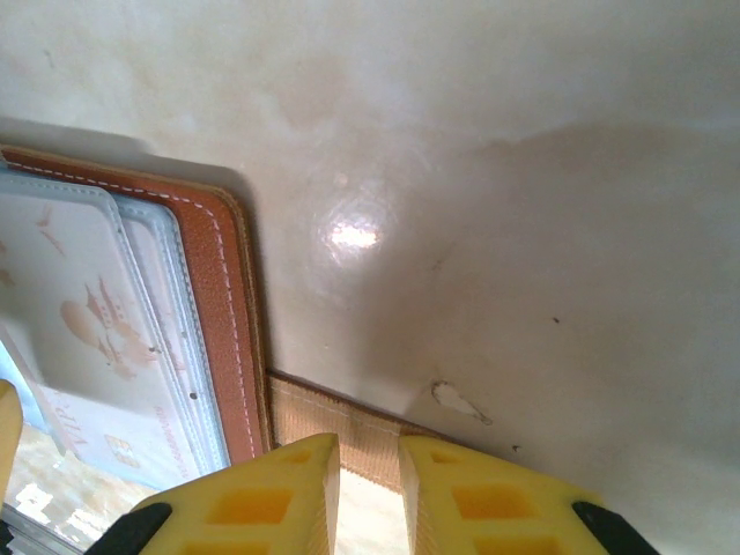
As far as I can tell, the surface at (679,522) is 7.4 centimetres from the camera.
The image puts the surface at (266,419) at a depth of 10.0 centimetres.
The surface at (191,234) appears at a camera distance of 7.8 centimetres.
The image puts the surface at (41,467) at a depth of 20.1 centimetres.
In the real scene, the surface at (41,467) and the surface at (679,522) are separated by 23.9 centimetres, point to point.
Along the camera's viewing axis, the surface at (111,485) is 17.4 centimetres out.
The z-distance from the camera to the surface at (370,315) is 7.9 centimetres.
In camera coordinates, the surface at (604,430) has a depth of 7.1 centimetres.
